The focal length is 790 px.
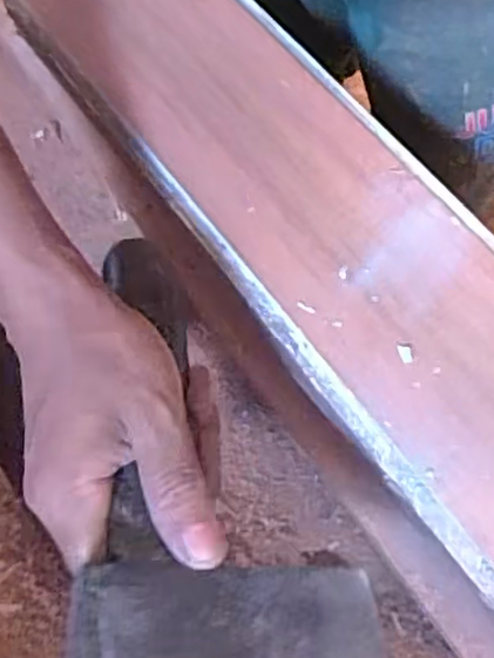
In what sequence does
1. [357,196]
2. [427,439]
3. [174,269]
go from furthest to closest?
[174,269] > [357,196] > [427,439]

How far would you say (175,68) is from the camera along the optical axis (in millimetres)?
495

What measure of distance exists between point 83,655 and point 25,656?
10.9cm

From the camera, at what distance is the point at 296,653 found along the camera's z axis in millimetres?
298

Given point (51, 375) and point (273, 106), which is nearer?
point (51, 375)

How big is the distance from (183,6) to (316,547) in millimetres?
361

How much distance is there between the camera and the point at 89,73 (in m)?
0.502

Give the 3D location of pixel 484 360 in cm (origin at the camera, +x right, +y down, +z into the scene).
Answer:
(12.4, 1.6, 40.5)

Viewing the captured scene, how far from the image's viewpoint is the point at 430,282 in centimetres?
42.3

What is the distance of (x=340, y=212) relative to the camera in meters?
0.443

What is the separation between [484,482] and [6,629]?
22.9 cm

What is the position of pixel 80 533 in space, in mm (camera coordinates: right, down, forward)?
(-63, 77, 313)

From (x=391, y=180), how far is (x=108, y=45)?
0.690ft

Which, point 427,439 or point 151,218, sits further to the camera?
point 151,218

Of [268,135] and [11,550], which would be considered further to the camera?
[268,135]

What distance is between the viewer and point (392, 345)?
40.8cm

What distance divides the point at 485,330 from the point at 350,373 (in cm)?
7.7

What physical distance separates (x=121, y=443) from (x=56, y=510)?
0.034 metres

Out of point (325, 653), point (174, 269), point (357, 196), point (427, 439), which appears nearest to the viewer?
point (325, 653)

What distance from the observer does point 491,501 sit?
14.77 inches

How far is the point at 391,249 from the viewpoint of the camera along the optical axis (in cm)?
43.1

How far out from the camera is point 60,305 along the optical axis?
326mm

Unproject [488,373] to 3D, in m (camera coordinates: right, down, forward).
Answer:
(0.125, 0.022, 0.402)
